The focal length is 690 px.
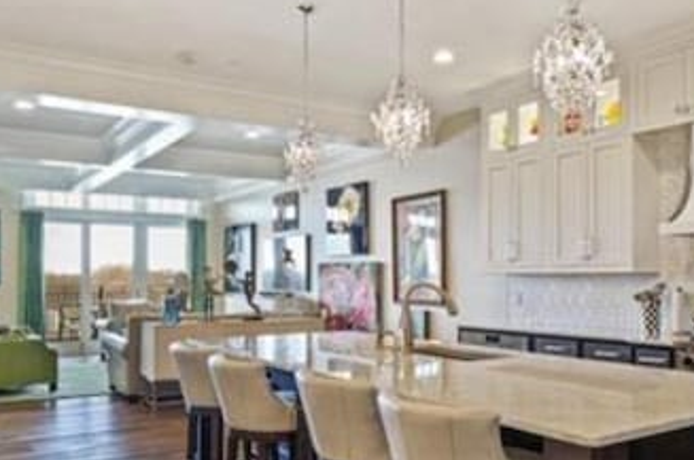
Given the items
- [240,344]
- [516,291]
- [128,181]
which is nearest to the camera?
[240,344]

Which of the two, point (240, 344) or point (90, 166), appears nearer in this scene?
point (240, 344)

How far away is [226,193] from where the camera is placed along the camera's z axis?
12.7m

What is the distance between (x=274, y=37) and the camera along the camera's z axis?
16.3 ft

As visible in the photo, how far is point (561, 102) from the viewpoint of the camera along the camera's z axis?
300 cm

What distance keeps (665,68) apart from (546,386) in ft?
10.0

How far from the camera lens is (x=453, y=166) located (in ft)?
23.1

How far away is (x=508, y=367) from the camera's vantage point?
3.10 metres

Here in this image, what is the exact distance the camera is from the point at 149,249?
13.4 m

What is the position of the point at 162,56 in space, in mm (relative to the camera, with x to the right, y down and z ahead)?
(-1406, -1315, 5368)

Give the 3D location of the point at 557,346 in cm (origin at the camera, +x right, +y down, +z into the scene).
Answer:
(159, 89, 519)

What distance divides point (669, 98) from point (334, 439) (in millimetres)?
3476

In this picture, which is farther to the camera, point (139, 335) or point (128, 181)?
point (128, 181)

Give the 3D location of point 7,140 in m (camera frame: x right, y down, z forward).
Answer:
(-4.03, -1.04, 8.32)

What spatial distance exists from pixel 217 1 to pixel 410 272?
13.0 ft

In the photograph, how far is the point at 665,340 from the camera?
4702 millimetres

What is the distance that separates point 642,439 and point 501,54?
386cm

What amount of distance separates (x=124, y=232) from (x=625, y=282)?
33.3 feet

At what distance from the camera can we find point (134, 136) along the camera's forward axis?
8.09 meters

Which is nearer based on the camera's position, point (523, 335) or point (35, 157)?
point (523, 335)

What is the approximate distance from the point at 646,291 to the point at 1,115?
673cm

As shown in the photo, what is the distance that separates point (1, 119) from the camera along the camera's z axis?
786 cm

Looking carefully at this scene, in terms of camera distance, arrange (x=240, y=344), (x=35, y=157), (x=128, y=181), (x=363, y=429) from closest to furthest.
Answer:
(x=363, y=429) → (x=240, y=344) → (x=35, y=157) → (x=128, y=181)
